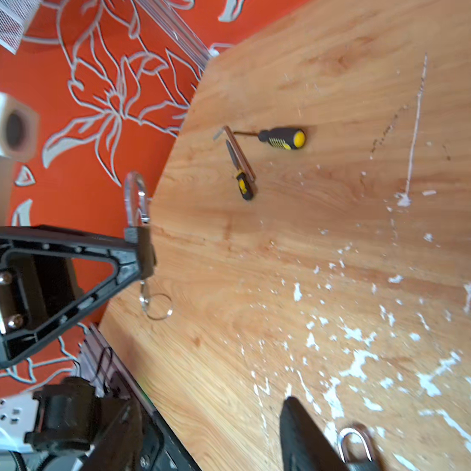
Q: In the camera view, which side of the padlock, left or right, faces away from the gripper?
A: right
Q: To set a sponge in the same half of the image as the padlock, should the robot put it in the right or left half?
A: right
